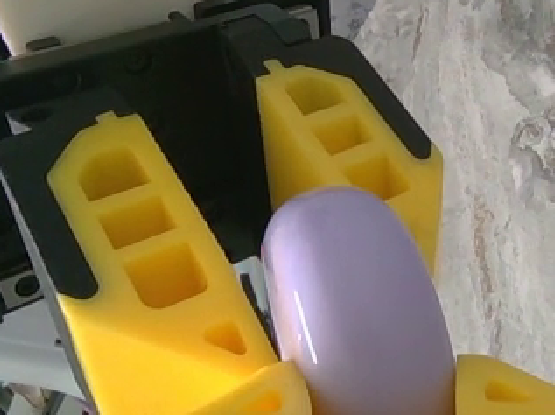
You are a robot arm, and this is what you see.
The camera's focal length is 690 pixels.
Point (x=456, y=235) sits 47.4 cm from the camera.
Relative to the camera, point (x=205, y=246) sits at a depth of 11.7 cm.
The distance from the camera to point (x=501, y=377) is 8.3 cm.
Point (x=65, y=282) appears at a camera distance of 11.1 cm.
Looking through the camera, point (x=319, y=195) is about 9.6 cm away.
